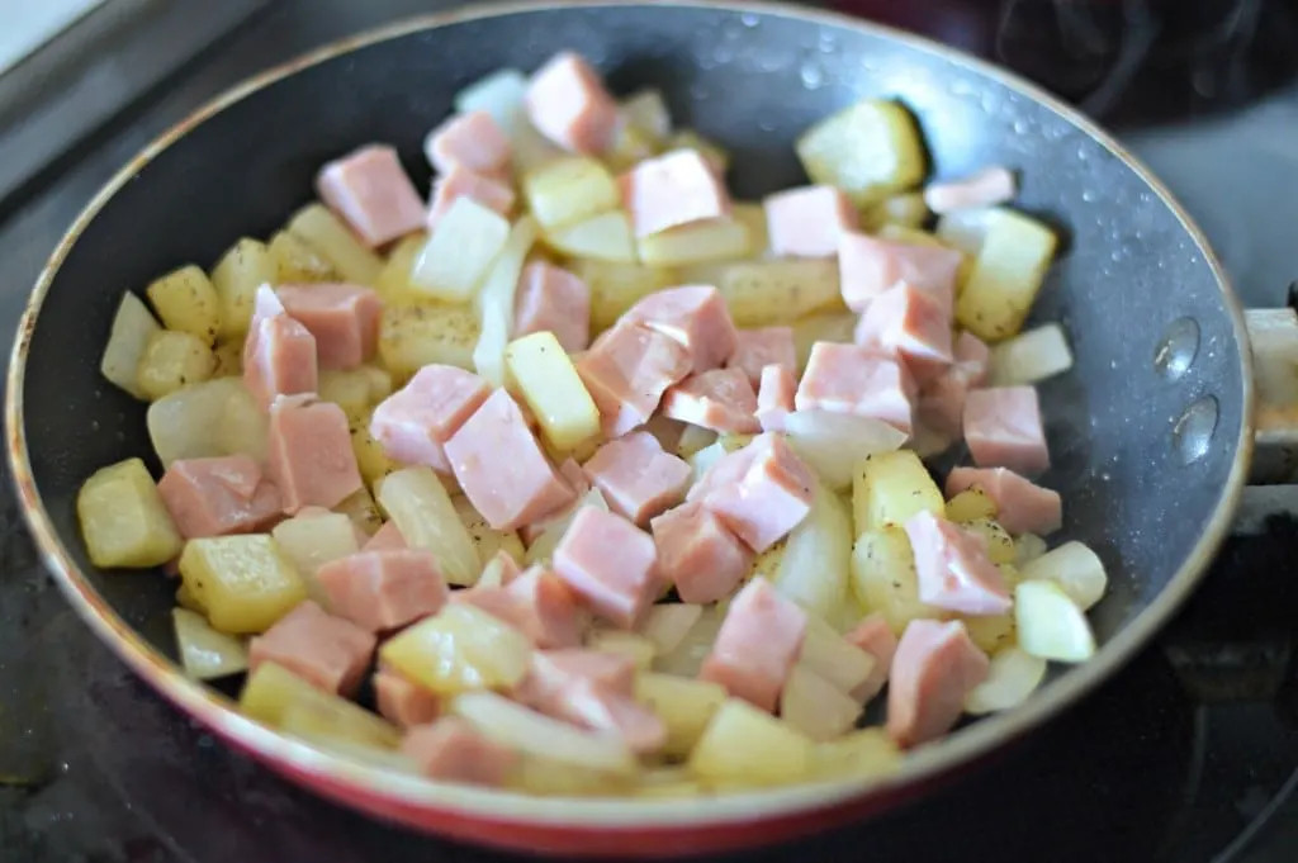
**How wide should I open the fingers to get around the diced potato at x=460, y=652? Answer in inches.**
Around 0.8 inches, I'd say.

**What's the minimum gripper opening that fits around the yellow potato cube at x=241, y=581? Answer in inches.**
Roughly 0.7 inches.

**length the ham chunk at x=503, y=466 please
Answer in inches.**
Maybe 0.9 inches.

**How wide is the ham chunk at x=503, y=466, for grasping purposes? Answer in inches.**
0.6 inches, roughly.

